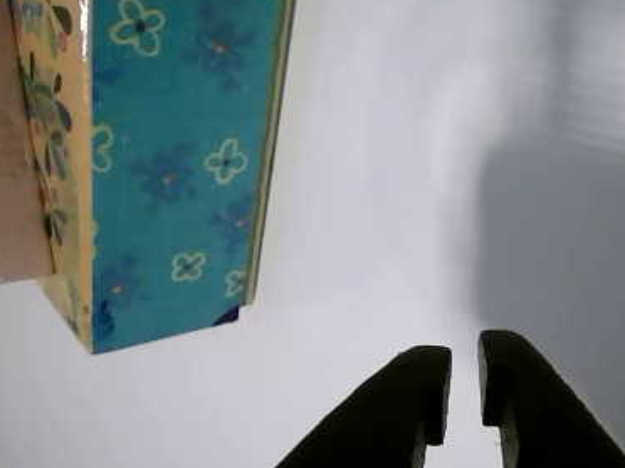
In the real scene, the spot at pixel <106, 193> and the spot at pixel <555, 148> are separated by 103 mm, point to point.
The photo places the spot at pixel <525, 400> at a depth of 94 mm.
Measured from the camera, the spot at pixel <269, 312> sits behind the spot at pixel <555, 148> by 93 mm.
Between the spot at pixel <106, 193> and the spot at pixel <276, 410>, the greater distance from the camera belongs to the spot at pixel <276, 410>.
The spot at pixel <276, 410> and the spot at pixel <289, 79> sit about 95 mm from each other.
